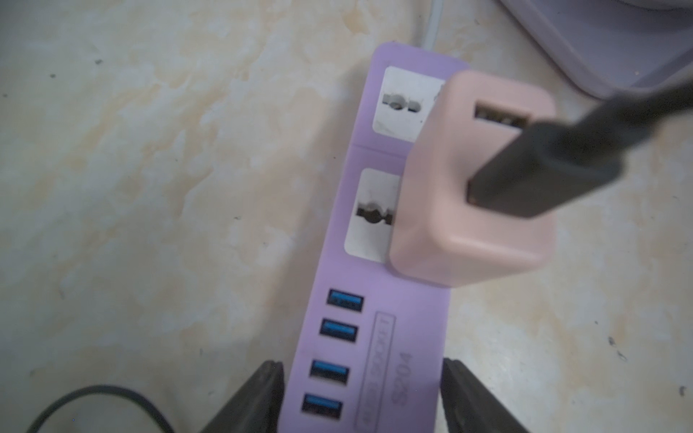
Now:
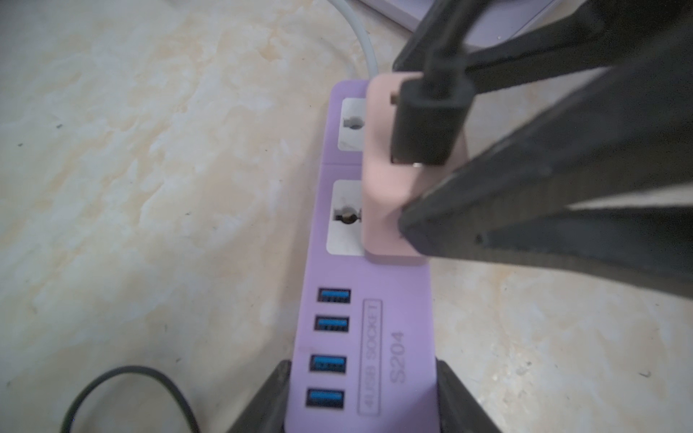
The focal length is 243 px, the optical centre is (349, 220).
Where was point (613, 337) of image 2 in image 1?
out of view
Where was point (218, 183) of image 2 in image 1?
[274, 187]
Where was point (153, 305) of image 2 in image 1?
[189, 321]
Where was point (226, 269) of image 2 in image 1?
[272, 298]
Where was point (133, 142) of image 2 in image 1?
[182, 106]
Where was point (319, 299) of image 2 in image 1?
moved
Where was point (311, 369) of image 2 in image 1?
moved
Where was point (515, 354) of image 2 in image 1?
out of view
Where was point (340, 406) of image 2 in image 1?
moved
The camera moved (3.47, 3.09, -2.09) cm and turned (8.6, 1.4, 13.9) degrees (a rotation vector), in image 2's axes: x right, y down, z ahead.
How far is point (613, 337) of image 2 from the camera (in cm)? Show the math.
Match in image 1: out of view, so can't triangulate
Estimated depth ≈ 10.9 cm
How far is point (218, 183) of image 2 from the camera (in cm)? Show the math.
Match in image 1: (274, 187)
Lens distortion: small
Corrected for the turn = (274, 187) rotated by (-8.6, -1.4, -13.9) degrees = (266, 243)
Parallax in y = 243 − 183 = 60 px
Pixels from centre = 243 − 220 = 23 px
Depth = (focal length × move down − pixels from centre × move ahead) ÷ parallax = (243 × 3.09 − 23 × (-2.09)) ÷ 60 = (750.87 − (-48.07)) ÷ 60 = 798.94 ÷ 60 = 13.3 cm
